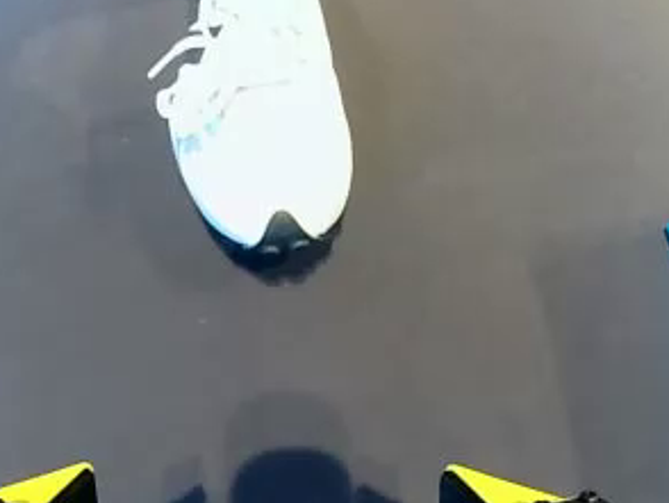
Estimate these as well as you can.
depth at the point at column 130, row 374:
250 millimetres
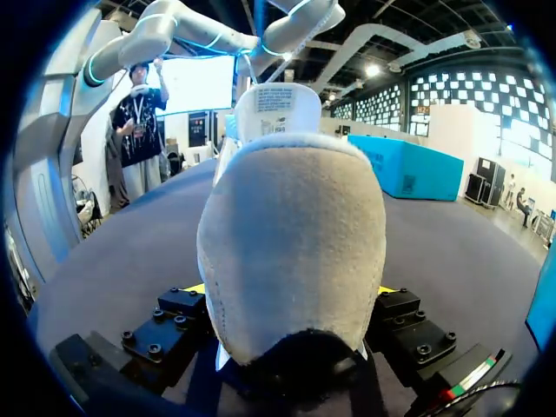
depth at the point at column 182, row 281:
145 millimetres
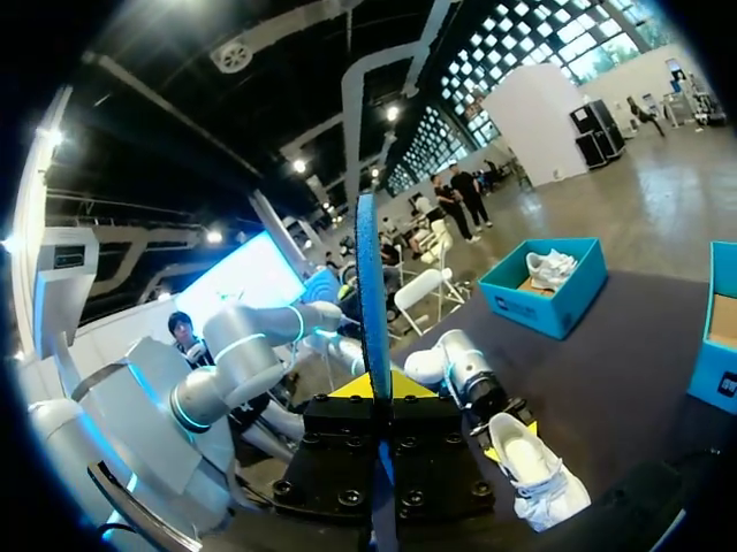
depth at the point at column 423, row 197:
6588 millimetres
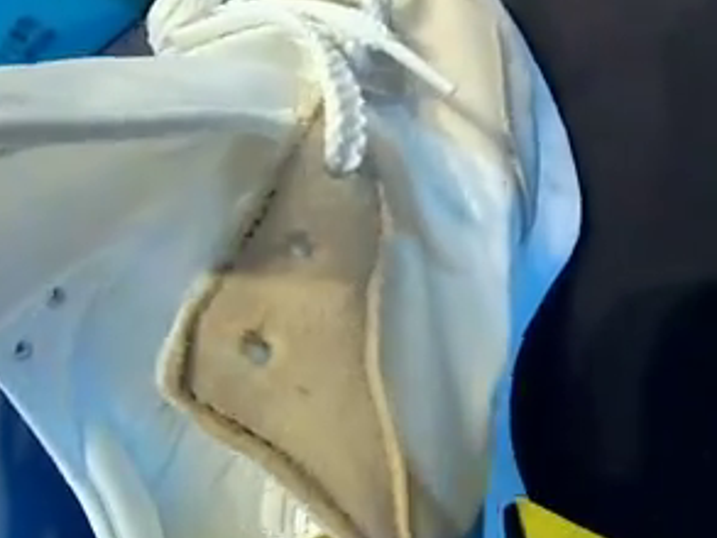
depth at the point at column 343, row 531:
76 millimetres
